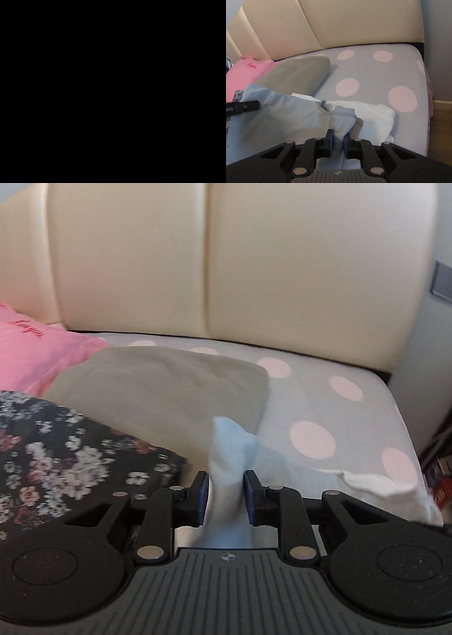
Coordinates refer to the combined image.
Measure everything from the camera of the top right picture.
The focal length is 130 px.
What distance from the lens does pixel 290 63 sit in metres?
0.463

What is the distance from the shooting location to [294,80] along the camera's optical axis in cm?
38.3

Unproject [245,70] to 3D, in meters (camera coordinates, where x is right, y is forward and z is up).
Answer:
(-0.538, 0.613, 0.132)

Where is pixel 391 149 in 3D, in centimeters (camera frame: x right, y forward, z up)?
(3.4, 7.5, -3.7)

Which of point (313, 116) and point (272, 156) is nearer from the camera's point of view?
point (272, 156)

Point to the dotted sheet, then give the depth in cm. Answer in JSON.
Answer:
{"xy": [367, 75], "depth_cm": 37.0}

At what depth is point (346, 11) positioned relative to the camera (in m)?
0.434

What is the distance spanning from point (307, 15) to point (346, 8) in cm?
18.2

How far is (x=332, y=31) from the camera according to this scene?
1.704 ft

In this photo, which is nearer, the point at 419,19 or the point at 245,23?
the point at 419,19

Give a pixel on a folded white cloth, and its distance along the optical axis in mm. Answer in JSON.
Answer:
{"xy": [376, 117], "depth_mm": 225}

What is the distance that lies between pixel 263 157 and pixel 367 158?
63 millimetres

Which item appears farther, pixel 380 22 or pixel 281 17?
pixel 281 17

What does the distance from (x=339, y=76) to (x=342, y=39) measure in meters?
0.219

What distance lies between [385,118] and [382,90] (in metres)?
0.111

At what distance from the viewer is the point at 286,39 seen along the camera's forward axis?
64.4 cm

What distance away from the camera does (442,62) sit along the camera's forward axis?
0.499 meters

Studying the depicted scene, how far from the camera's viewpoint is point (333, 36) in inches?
21.32

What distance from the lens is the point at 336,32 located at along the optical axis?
1.692ft
